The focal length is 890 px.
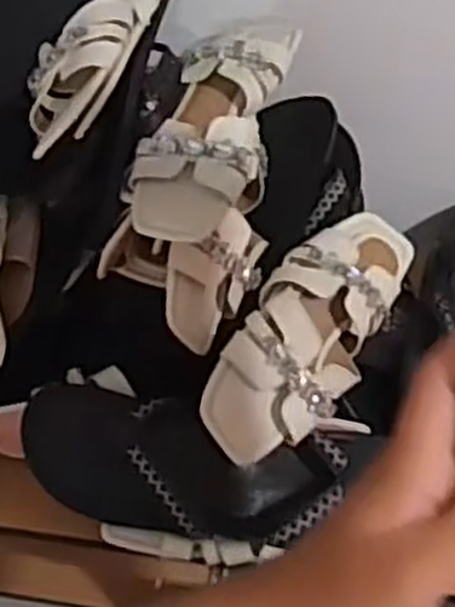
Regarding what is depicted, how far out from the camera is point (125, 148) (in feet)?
2.53

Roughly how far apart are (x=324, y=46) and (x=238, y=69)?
16.3cm

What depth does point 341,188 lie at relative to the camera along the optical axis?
854 millimetres

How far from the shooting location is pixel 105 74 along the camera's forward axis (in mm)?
681

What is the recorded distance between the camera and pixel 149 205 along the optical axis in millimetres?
721

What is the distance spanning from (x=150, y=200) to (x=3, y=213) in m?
0.14

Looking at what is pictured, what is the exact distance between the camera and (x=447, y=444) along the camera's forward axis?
0.32m

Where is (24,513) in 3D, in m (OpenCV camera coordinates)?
(-0.181, 0.186, 0.802)

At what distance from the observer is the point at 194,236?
716 mm

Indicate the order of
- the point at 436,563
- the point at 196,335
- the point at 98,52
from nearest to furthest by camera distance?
the point at 436,563 < the point at 98,52 < the point at 196,335

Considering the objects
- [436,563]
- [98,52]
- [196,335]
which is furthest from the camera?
[196,335]

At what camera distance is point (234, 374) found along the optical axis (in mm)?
726

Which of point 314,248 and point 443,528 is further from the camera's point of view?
point 314,248

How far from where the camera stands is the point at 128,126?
0.76 m

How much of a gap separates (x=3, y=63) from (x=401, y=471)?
23.32 inches

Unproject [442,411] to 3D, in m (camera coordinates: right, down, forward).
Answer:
(0.074, 0.037, 0.318)

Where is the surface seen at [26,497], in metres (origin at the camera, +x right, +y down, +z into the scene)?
(-0.180, 0.172, 0.799)

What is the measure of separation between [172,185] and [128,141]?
83mm

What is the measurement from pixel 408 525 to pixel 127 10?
533 mm

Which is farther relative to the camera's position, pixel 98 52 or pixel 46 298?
pixel 46 298

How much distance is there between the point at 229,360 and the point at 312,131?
285 mm

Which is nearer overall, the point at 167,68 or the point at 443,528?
the point at 443,528

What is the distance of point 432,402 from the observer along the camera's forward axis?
31.9cm
